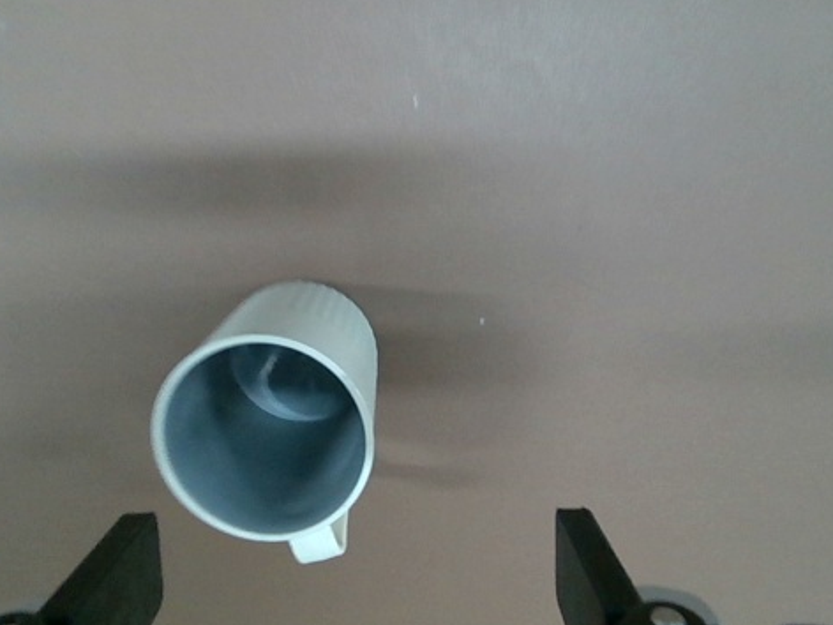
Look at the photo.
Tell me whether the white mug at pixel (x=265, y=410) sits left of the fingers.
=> yes
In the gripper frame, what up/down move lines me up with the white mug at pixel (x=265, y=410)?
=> down by 0.029 metres
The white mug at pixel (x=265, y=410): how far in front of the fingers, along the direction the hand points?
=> 0.173 metres
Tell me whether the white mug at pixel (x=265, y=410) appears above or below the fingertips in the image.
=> above
